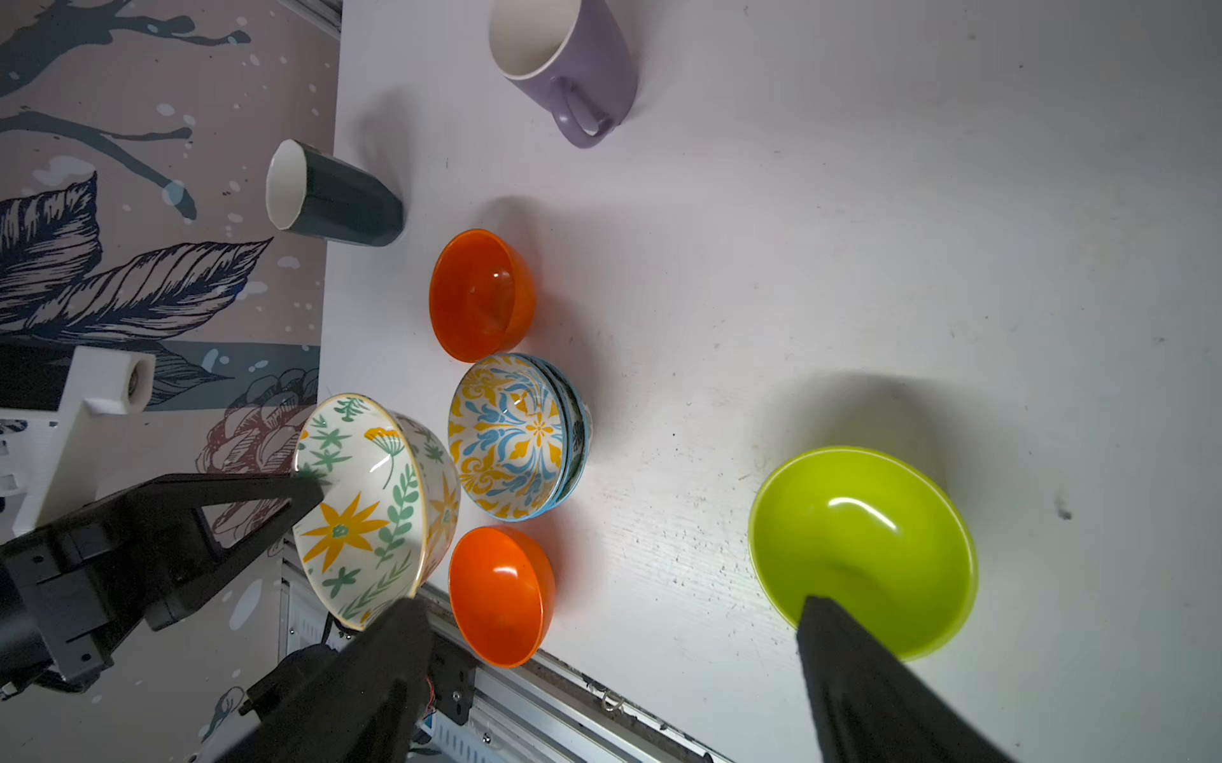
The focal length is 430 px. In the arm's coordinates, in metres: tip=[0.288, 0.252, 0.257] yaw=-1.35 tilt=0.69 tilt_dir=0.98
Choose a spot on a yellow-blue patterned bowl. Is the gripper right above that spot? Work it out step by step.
Yellow-blue patterned bowl: pixel (511, 443)
Going straight down, the gripper lands at: (766, 475)
Offset right in the picture: about -0.214 m
Offset up in the picture: about 0.002 m
Picture right, in the arm's axes = (cos(yaw), sin(yaw)) = (cos(-1.35), sin(-1.35)) = (0.219, -0.976)
Picture up, in the arm's axes = (-sin(yaw), cos(yaw)) = (0.976, 0.219)
Move = offset right * picture right + offset up * picture up = -0.214 * (0.219, -0.976) + 0.002 * (0.976, 0.219) = (-0.045, 0.209) m
Target = tip + move = (0.288, 0.252) + (-0.045, 0.209) = (0.243, 0.461) m
Distance to move = sqrt((-0.045)^2 + 0.209^2) = 0.214 m
Lined up (within 0.02 m)? 0.214 >= 0.02, so no
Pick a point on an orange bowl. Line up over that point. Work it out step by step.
Orange bowl: pixel (503, 581)
Going straight down, the gripper lands at: (766, 475)
Offset right in the picture: about -0.243 m
Offset up in the picture: about -0.124 m
Picture right, in the arm's axes = (cos(yaw), sin(yaw)) = (cos(-1.35), sin(-1.35)) = (0.219, -0.976)
Picture up, in the arm's axes = (-sin(yaw), cos(yaw)) = (0.976, 0.219)
Move = offset right * picture right + offset up * picture up = -0.243 * (0.219, -0.976) + (-0.124) * (0.976, 0.219) = (-0.174, 0.210) m
Target = tip + move = (0.288, 0.252) + (-0.174, 0.210) = (0.114, 0.462) m
Distance to move = sqrt((-0.174)^2 + 0.210^2) = 0.273 m
Lined up to begin with (within 0.02 m)? 0.273 >= 0.02, so no
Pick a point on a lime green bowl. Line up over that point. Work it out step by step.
Lime green bowl: pixel (859, 533)
Going straight down, the gripper lands at: (766, 475)
Offset right in the picture: about 0.049 m
Offset up in the picture: about -0.037 m
Picture right, in the arm's axes = (cos(yaw), sin(yaw)) = (cos(-1.35), sin(-1.35)) = (0.219, -0.976)
Picture up, in the arm's axes = (-sin(yaw), cos(yaw)) = (0.976, 0.219)
Move = offset right * picture right + offset up * picture up = 0.049 * (0.219, -0.976) + (-0.037) * (0.976, 0.219) = (-0.025, -0.056) m
Target = tip + move = (0.288, 0.252) + (-0.025, -0.056) = (0.263, 0.196) m
Distance to move = sqrt((-0.025)^2 + (-0.056)^2) = 0.061 m
Lined up to begin with (within 0.02 m)? 0.061 >= 0.02, so no
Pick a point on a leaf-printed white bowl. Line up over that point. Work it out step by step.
Leaf-printed white bowl: pixel (371, 538)
Going straight down, the gripper lands at: (766, 475)
Offset right in the picture: about -0.219 m
Offset up in the picture: about -0.042 m
Picture right, in the arm's axes = (cos(yaw), sin(yaw)) = (cos(-1.35), sin(-1.35)) = (0.219, -0.976)
Picture up, in the arm's axes = (-sin(yaw), cos(yaw)) = (0.976, 0.219)
Move = offset right * picture right + offset up * picture up = -0.219 * (0.219, -0.976) + (-0.042) * (0.976, 0.219) = (-0.089, 0.205) m
Target = tip + move = (0.288, 0.252) + (-0.089, 0.205) = (0.199, 0.457) m
Distance to move = sqrt((-0.089)^2 + 0.205^2) = 0.223 m
Lined up to begin with (within 0.02 m)? 0.223 >= 0.02, so no
